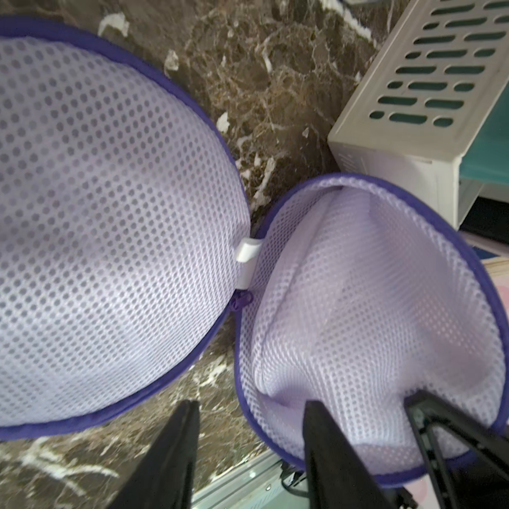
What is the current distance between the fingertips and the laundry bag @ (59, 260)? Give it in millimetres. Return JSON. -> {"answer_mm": 90}
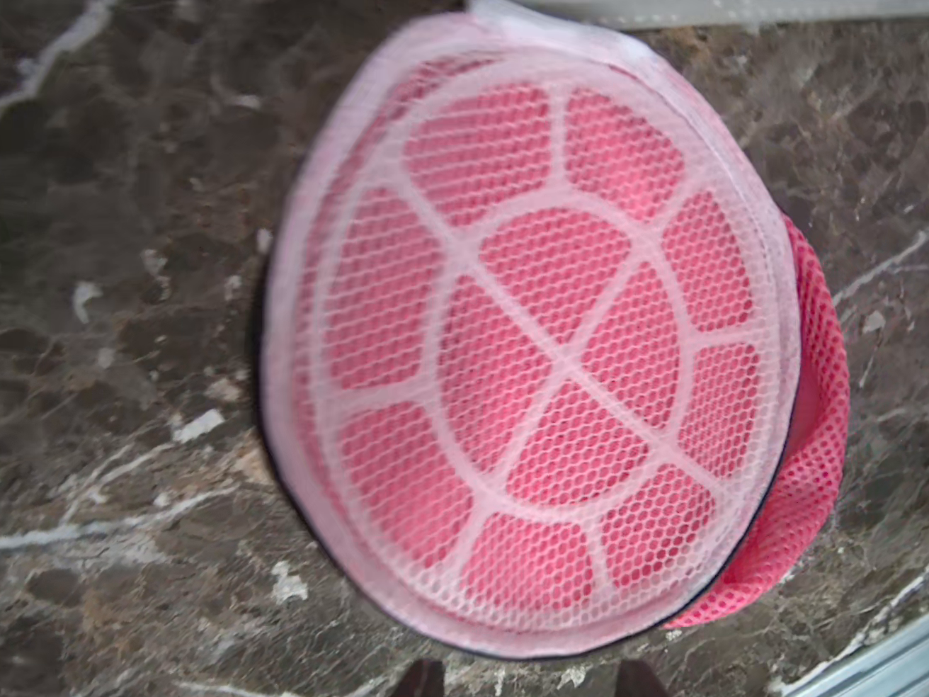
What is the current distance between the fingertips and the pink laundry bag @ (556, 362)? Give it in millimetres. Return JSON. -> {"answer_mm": 81}
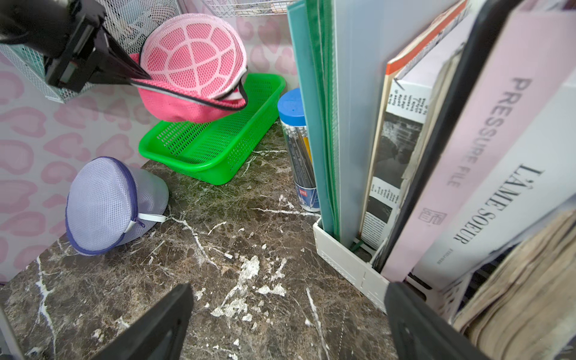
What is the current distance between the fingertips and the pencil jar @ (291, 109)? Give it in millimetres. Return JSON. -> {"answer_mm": 213}
